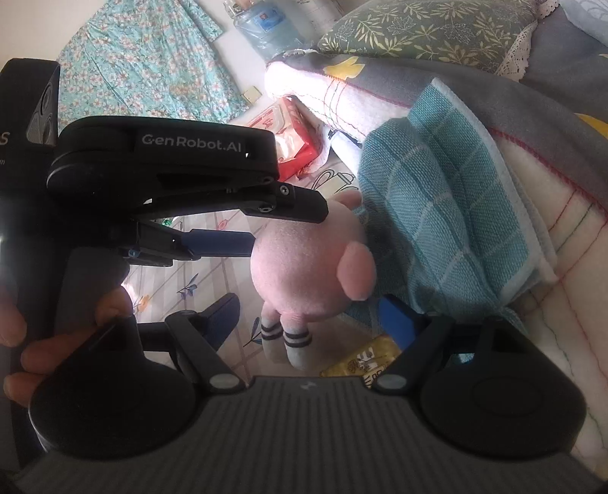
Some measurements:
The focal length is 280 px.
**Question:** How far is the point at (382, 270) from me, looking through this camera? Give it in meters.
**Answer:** 0.172 m

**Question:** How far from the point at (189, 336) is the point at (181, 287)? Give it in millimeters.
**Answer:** 321 mm

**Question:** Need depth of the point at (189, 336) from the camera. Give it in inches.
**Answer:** 2.9 in

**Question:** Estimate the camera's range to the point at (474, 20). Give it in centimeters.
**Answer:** 18.6 cm

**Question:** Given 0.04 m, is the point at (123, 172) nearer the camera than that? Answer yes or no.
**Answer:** no

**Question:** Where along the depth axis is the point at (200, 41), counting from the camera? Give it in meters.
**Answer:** 1.244 m

